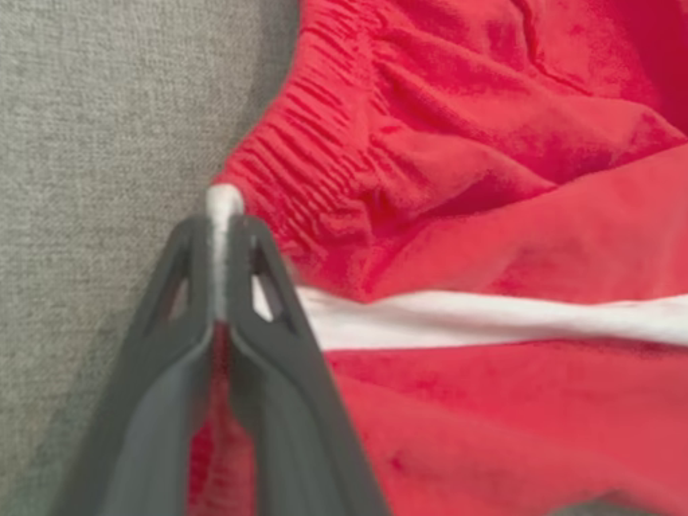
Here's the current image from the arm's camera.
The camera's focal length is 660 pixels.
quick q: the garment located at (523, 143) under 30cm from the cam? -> yes
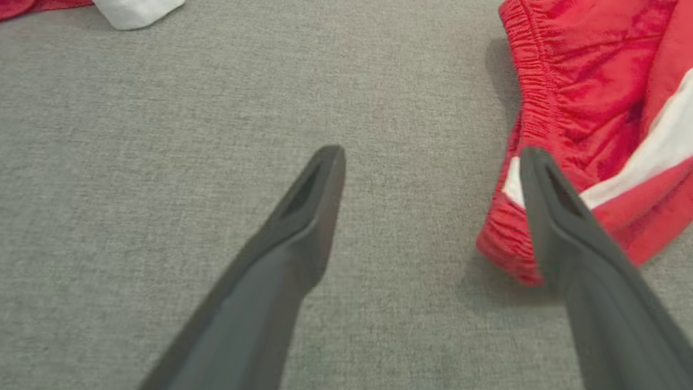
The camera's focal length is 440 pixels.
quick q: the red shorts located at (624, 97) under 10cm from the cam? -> no
